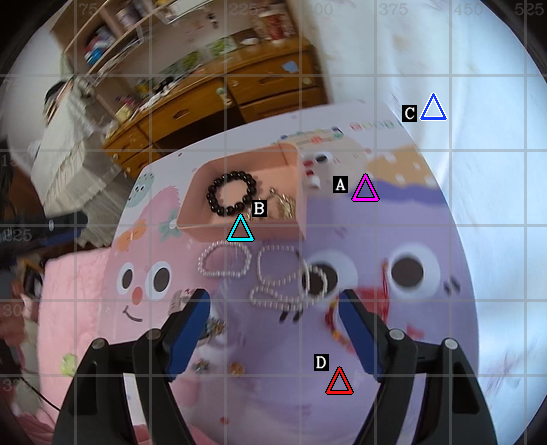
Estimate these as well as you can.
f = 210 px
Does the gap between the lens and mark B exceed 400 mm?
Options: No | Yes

No

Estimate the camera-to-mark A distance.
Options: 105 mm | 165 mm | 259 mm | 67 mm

259 mm

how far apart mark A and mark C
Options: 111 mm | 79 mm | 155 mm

155 mm

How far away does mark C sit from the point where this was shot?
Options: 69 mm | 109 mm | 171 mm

171 mm

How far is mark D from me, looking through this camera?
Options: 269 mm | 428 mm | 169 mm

169 mm

